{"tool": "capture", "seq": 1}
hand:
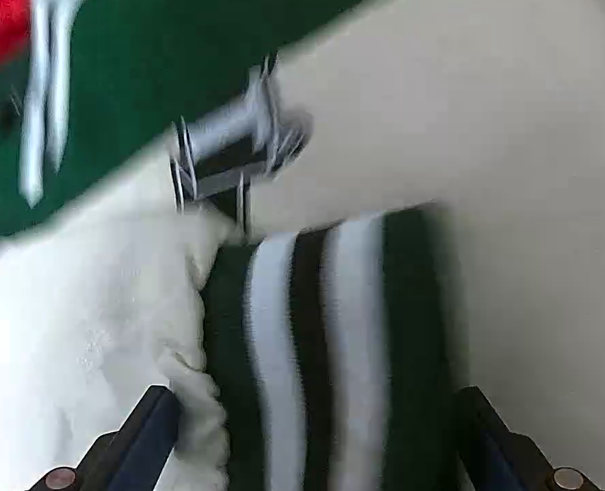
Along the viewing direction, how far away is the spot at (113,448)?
7.9 centimeters.

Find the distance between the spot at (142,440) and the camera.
8.5 centimeters.

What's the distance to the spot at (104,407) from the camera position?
11.6 centimeters.

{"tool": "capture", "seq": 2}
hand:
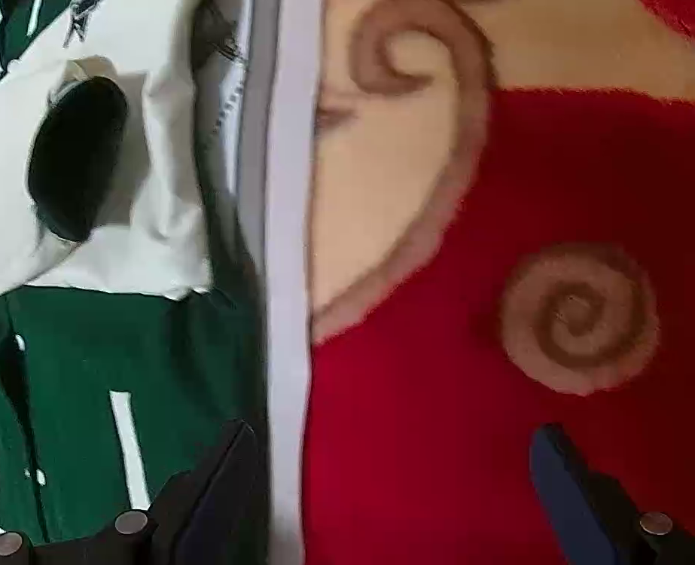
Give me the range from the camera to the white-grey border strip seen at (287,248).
18.6 centimeters.

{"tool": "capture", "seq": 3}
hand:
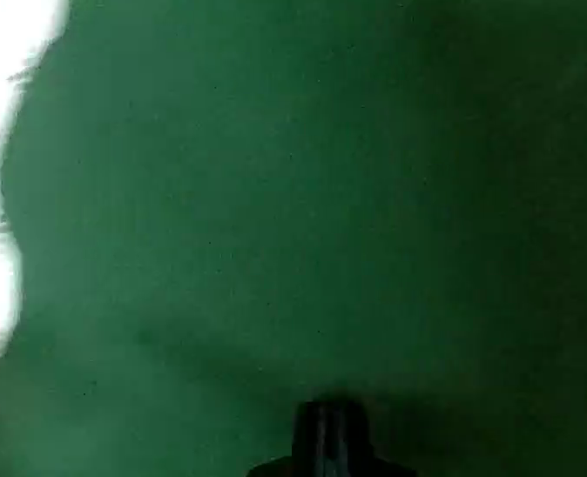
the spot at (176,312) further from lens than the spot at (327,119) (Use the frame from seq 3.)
Yes.

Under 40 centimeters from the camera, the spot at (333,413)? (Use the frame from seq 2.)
Yes.

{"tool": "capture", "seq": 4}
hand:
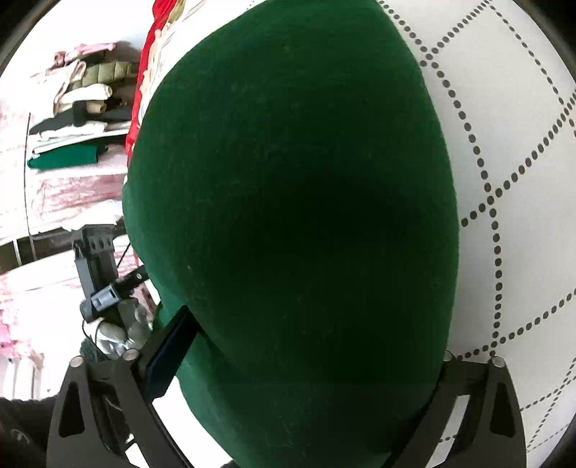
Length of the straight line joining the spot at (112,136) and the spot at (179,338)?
156.4 centimeters.

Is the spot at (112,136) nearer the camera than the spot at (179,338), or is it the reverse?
The spot at (179,338).

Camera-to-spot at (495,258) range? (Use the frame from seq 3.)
9.4 centimeters.

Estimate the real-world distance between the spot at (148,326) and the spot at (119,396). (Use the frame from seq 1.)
2.5 centimeters.

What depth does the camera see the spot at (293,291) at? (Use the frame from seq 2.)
18.6 centimeters.

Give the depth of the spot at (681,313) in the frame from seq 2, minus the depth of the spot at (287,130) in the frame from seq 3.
2.1 centimeters.

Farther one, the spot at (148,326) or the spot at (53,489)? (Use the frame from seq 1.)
The spot at (148,326).

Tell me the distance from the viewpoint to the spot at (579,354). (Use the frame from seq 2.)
14.2 centimeters.

